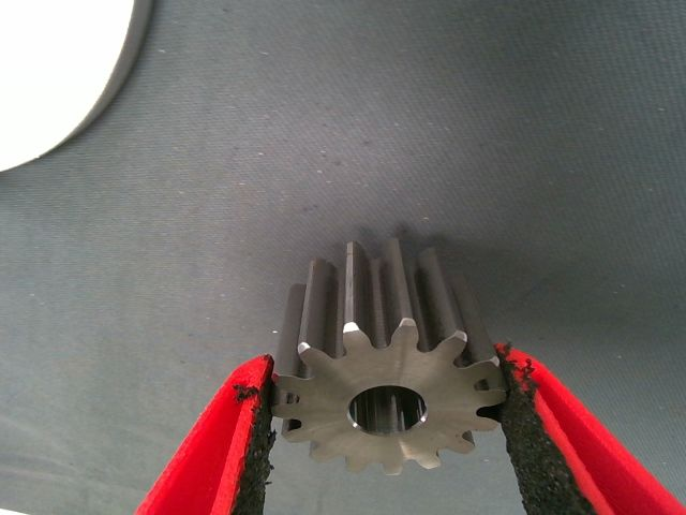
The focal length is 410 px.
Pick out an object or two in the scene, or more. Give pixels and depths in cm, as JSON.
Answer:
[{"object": "dark gear", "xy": [382, 382], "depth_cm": 8.0}]

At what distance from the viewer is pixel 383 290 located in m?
0.087

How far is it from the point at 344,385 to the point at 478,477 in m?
0.136

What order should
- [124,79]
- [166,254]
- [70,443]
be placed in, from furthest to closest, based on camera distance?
1. [70,443]
2. [166,254]
3. [124,79]

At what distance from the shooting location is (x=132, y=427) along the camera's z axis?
176mm

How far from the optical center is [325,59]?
87 millimetres

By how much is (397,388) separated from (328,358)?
0.024 metres

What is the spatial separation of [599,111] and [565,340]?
7.2 cm

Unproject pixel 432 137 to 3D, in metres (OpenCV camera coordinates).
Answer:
(0.019, -0.026, 0.096)

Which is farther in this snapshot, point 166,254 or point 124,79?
point 166,254

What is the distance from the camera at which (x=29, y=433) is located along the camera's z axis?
7.27 inches

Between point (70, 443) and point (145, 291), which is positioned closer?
point (145, 291)

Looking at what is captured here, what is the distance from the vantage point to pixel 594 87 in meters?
0.088

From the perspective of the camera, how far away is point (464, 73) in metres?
0.087

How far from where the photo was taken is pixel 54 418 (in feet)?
0.577

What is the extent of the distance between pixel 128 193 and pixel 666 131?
0.132 meters

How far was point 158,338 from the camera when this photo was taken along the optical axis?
0.463 ft

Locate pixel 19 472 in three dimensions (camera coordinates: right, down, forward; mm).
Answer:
(-167, 112, 207)
